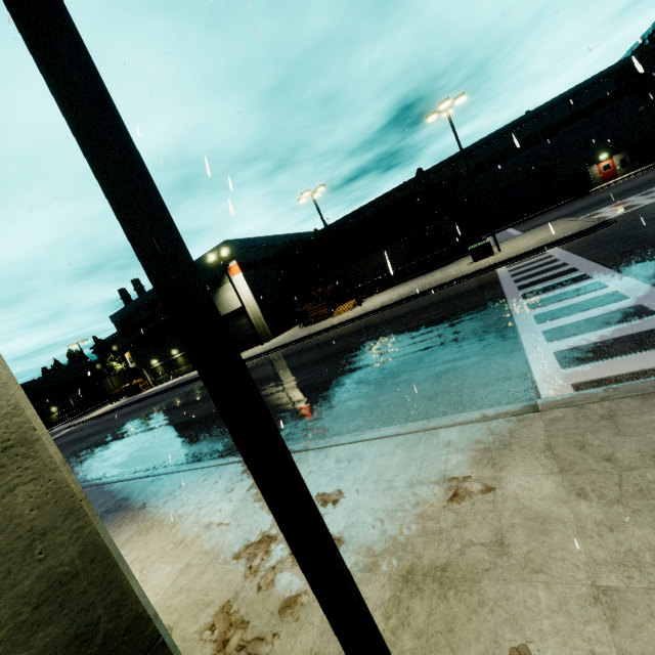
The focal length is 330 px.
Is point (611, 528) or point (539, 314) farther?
point (539, 314)

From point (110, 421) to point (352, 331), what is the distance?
25.8 m

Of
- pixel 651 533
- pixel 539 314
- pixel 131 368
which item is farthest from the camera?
pixel 131 368

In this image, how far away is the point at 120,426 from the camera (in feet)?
79.2

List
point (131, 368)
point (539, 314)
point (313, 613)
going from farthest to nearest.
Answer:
1. point (131, 368)
2. point (539, 314)
3. point (313, 613)

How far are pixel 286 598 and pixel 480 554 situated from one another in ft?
6.93

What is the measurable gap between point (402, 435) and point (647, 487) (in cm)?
313

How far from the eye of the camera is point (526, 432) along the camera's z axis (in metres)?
4.38

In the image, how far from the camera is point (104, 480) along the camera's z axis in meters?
11.0

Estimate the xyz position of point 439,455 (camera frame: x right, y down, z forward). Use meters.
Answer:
(1.61, 1.84, 4.70)

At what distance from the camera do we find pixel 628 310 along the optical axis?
6918 mm

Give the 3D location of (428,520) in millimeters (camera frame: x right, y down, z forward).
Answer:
(1145, 2191, 3719)

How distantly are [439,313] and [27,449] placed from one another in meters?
13.9

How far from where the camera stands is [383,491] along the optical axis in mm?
4500

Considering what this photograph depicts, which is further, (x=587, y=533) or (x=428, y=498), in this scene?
(x=428, y=498)

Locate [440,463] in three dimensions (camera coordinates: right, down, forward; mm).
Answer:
(1569, 1881, 4543)

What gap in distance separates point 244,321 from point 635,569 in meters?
34.8

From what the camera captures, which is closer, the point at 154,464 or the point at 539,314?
the point at 539,314

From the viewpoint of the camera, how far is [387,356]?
11.4 meters

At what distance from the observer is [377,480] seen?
479 centimetres

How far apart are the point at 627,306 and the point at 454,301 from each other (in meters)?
7.88

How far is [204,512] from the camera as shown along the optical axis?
6121 millimetres

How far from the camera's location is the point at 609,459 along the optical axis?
3.45 m
